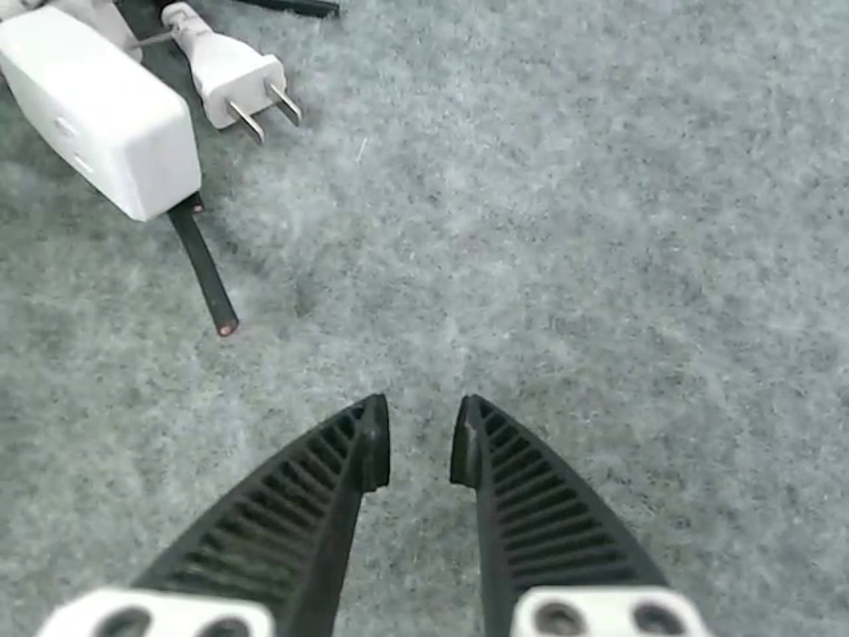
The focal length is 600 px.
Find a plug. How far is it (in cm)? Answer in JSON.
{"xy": [232, 73], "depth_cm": 16.8}
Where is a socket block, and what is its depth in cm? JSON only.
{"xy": [94, 113], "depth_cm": 12.7}
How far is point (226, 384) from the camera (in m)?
0.159
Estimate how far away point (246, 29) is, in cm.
18.5
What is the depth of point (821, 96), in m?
0.202
